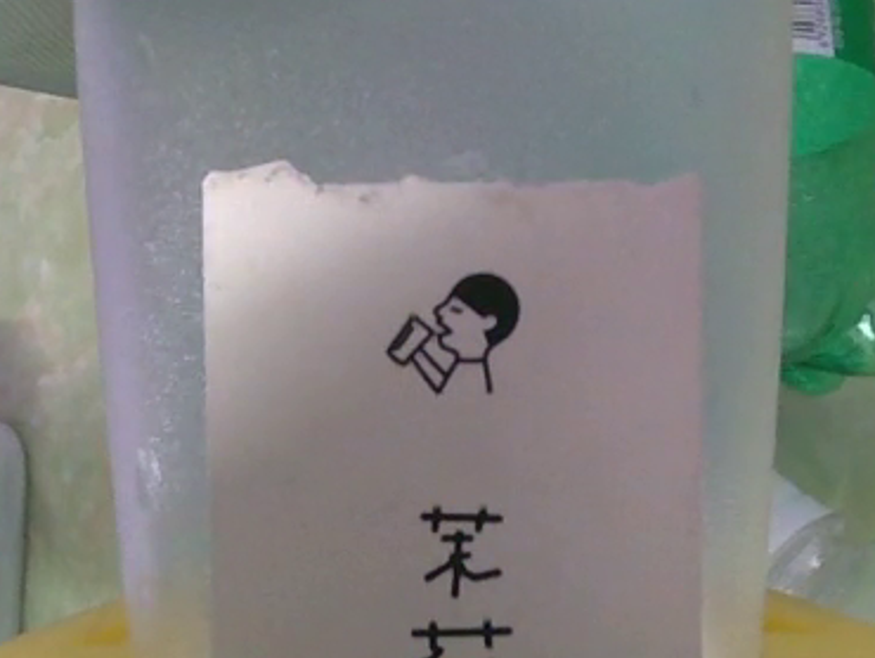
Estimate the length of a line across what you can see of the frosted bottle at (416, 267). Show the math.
Physical span ≈ 4.7 cm
Endpoints: (95, 267), (779, 267)
Span in the image = 779 - 95 = 684 px
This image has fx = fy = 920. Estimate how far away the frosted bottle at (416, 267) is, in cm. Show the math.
Distance from the camera = focal length · physical span / span in the image = 920 · 4.7 / 684 = 6.3 cm
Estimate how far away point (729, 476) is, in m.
0.060
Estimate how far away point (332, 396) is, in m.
0.058
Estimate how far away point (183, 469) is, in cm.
6.0
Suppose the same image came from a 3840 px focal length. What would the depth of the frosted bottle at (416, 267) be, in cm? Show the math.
Distance from the camera = focal length · physical span / span in the image = 3840 · 4.7 / 684 = 26.4 cm
